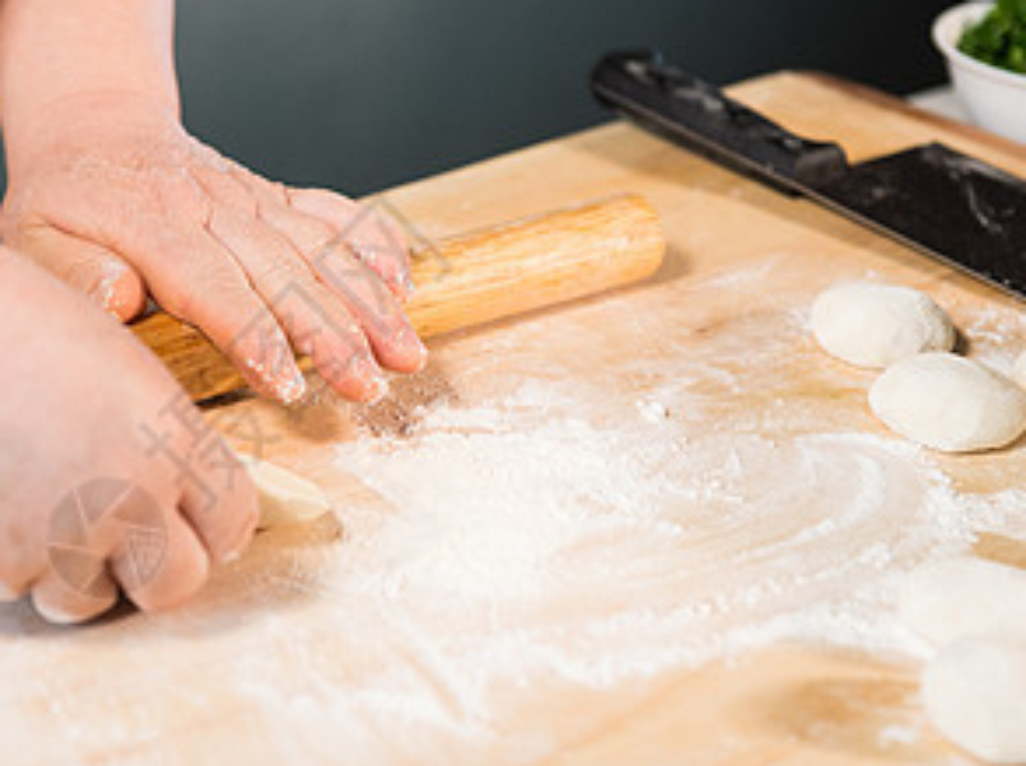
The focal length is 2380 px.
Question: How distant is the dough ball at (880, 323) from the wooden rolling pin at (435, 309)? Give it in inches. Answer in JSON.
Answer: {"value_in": 6.7}

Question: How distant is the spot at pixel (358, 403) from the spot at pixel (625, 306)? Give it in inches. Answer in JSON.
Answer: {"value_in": 5.2}

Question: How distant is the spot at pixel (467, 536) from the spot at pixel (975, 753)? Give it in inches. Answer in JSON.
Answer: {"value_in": 7.1}

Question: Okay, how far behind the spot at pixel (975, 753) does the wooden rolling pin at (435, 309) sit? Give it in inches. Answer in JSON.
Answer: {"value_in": 7.4}

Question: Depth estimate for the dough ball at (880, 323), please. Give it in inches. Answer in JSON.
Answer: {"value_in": 35.7}

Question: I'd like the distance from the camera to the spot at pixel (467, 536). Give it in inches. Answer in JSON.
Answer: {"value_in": 32.0}

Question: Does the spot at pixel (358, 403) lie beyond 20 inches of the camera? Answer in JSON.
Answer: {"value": true}

